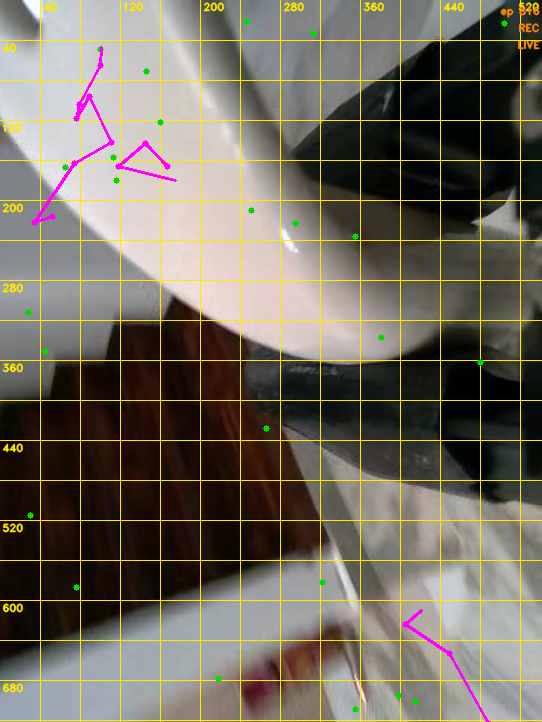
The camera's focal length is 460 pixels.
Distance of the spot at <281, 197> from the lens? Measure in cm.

6.3

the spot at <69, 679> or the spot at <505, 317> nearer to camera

spot at <505, 317>

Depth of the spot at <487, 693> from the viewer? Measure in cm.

90.3

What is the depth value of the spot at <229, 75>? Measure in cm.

5.6

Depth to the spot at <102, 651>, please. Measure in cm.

82.8

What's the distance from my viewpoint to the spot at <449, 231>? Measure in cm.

6.5

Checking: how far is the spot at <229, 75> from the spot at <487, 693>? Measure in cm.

117.5

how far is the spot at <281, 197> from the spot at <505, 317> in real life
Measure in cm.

3.7

